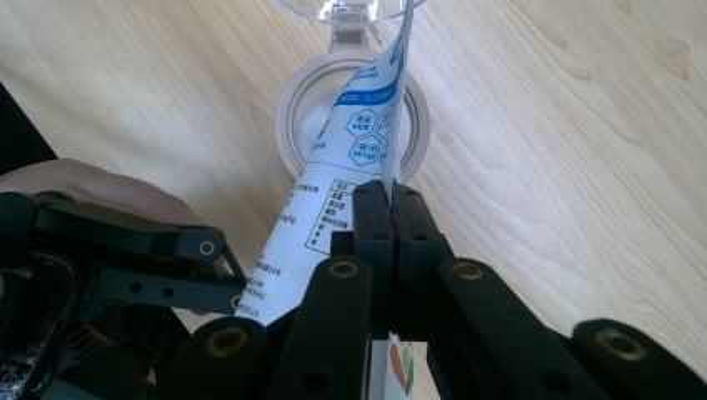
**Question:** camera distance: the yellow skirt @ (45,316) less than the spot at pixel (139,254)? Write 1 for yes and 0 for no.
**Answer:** Not found.

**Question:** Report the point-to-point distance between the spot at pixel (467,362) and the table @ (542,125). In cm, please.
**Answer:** 26.7cm.

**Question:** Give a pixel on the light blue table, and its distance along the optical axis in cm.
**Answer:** Light blue table not found.

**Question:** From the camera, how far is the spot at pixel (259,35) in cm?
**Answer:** 27.3cm.

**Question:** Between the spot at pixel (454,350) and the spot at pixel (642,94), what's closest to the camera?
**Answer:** The spot at pixel (454,350).

